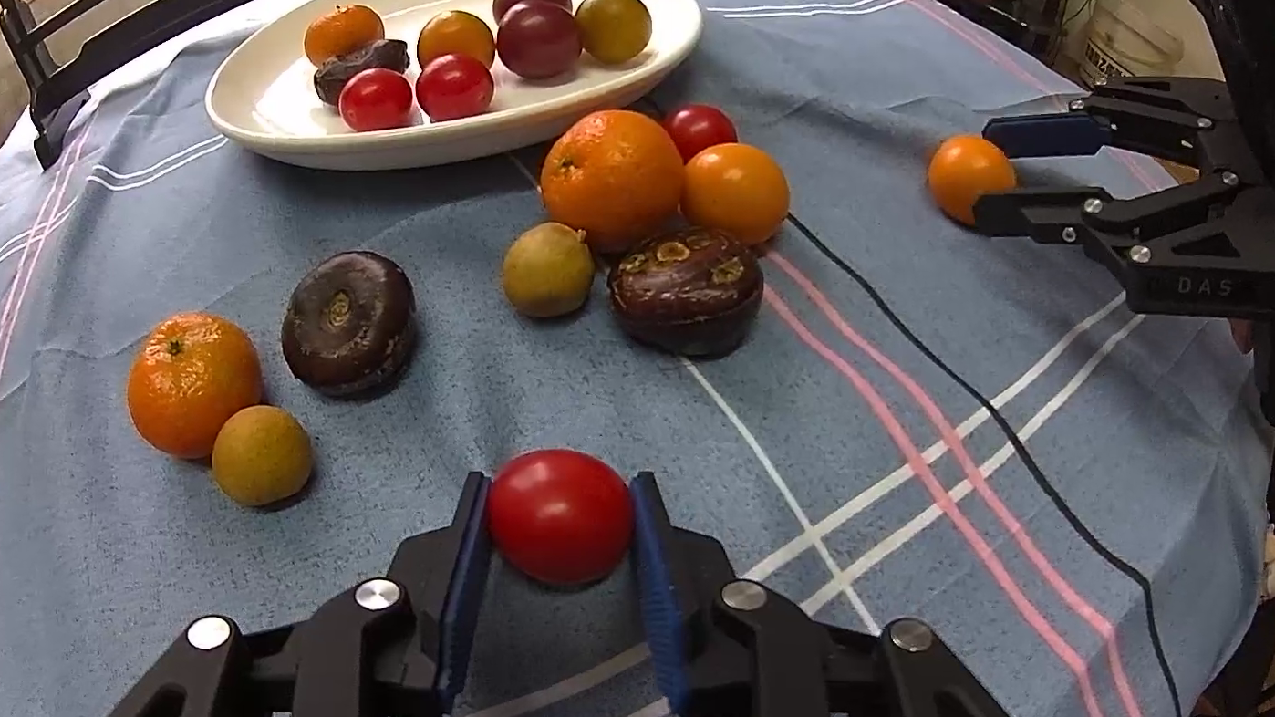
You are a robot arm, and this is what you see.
Sliding the dark brown round fruit at (686, 291) toward the mandarin at (195, 384)? Push it right or left, as the camera sees it?
Left.
To keep the small yellow-green fruit at (549, 270) from colliding with the mandarin at (195, 384), which sideways direction in the image should it not be moved, left or right?
Left.
